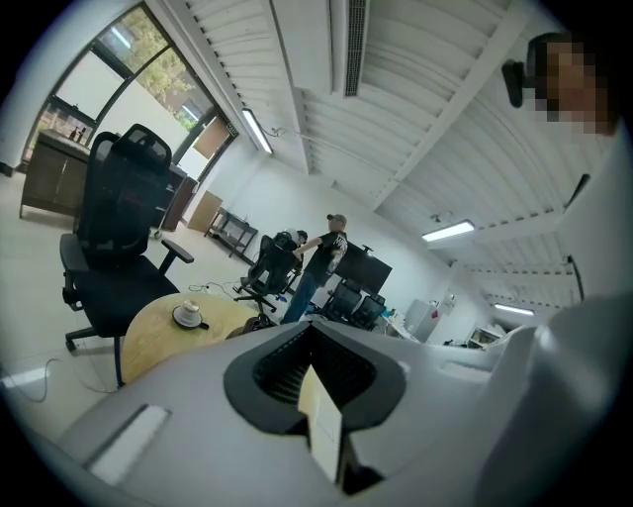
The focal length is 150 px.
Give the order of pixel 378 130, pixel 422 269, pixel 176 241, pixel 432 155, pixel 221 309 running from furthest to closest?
pixel 422 269 > pixel 176 241 > pixel 378 130 > pixel 432 155 > pixel 221 309

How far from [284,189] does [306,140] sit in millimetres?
1350

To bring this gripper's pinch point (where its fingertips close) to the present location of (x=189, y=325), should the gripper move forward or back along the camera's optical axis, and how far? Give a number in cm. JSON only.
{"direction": "forward", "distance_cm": 21.3}

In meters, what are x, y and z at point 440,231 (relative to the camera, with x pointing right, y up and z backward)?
(2.062, 0.354, -2.006)

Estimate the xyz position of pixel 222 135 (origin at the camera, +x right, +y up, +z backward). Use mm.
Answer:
(-2167, 2764, -2628)

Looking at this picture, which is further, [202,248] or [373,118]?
[202,248]

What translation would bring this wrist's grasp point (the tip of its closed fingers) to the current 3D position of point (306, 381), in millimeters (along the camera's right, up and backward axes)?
(-36, -385, -304)

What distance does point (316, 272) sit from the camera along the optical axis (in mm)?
1698

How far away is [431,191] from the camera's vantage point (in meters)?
1.934

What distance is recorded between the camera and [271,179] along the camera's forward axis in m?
3.575

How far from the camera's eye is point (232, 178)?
339.9cm

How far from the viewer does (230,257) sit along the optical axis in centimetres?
310.2

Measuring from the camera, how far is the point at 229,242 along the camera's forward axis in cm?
323.6

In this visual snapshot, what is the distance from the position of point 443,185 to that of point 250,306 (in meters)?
3.277

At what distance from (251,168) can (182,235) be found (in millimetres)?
2469

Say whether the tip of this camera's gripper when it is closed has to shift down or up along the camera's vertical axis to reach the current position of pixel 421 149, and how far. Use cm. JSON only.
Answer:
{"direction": "up", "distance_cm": 123.5}

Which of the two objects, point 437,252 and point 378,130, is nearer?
point 378,130

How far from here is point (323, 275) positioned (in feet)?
5.566

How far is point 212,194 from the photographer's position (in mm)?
3036

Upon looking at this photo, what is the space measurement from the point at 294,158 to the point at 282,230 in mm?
1871

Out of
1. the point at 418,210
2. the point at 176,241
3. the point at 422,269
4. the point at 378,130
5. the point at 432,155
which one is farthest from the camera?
the point at 422,269

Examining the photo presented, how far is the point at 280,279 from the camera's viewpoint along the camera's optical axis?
5.932 feet

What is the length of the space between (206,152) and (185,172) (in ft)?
5.507

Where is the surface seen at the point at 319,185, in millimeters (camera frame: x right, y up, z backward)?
(135, 1669, -3516)

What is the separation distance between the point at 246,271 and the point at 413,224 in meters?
3.888

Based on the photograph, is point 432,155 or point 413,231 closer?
point 432,155

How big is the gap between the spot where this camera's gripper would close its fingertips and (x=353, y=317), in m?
3.163
